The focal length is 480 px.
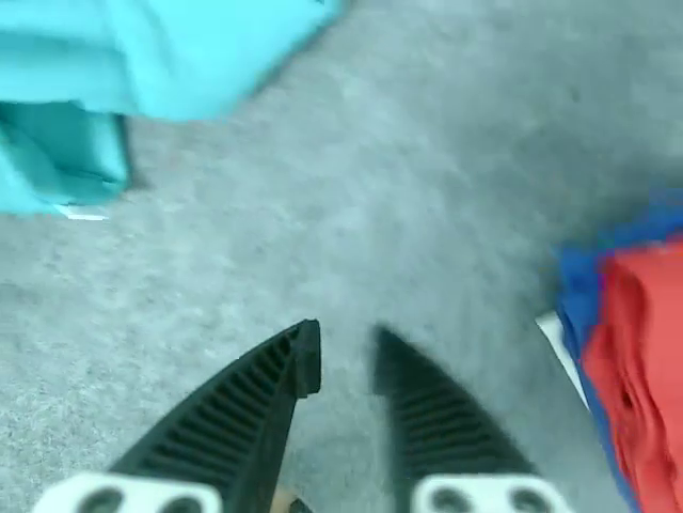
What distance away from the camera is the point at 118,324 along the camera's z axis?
9.03 inches

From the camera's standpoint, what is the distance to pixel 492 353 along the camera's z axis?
23.7cm

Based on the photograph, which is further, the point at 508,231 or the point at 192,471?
the point at 508,231

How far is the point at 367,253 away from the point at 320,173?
42mm

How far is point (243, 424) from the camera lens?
0.305ft

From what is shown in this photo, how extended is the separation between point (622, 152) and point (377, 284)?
4.82 inches

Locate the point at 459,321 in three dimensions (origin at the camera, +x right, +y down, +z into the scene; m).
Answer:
(0.052, 0.031, 0.232)

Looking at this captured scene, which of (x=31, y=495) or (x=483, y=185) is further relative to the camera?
(x=31, y=495)

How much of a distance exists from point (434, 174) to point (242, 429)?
0.493ft

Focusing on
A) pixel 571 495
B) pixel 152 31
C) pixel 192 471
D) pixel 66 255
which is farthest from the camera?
pixel 571 495

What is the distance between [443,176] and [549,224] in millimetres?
54

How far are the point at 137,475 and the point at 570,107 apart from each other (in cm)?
20.5

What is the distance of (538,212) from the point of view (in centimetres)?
21.8

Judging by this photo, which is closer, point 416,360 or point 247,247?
point 416,360

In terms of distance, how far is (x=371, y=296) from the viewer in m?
0.228

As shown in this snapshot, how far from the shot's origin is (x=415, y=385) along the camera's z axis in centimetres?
10.5

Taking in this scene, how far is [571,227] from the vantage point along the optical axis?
220 mm

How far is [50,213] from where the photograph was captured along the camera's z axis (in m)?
0.214

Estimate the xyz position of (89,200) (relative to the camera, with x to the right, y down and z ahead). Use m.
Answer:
(-0.111, -0.024, 0.205)

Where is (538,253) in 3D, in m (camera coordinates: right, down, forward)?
(0.086, -0.001, 0.223)

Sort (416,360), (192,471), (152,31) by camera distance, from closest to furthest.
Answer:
(192,471)
(416,360)
(152,31)

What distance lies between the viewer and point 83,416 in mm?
243
